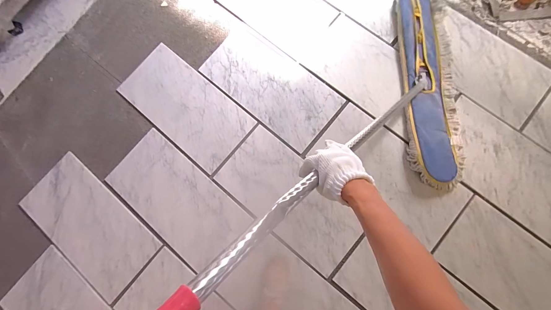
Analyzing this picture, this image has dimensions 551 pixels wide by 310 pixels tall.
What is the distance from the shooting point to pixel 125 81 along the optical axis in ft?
3.77

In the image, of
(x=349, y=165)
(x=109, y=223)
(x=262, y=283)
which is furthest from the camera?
(x=109, y=223)

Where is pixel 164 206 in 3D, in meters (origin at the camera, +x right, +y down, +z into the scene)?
(-0.469, 0.216, 1.049)

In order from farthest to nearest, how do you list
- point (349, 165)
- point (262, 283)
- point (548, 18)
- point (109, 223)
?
point (548, 18), point (109, 223), point (262, 283), point (349, 165)

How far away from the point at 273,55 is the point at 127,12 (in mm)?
754

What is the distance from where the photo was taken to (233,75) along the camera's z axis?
3.708ft

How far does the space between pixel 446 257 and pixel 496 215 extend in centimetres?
25.9

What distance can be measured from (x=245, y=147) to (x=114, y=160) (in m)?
0.60

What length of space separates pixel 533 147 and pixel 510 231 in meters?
0.36

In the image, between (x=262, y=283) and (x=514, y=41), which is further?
(x=514, y=41)

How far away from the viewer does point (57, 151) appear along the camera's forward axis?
3.744 feet

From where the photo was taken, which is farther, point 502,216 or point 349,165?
point 502,216

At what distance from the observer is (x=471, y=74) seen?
1.09 meters

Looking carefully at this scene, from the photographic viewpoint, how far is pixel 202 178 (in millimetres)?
1053

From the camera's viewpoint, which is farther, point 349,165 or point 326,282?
point 326,282

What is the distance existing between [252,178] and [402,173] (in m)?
0.61

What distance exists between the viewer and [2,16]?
1.13m

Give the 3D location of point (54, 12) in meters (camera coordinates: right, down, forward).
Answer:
(-1.128, -0.731, 1.270)

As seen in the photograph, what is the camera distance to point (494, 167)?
100.5cm

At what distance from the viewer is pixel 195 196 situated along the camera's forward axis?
3.425ft

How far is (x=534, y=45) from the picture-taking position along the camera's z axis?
44.82 inches

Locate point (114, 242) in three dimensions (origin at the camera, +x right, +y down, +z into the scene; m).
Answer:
(-0.671, 0.363, 1.032)

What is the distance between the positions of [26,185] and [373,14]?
5.727 feet
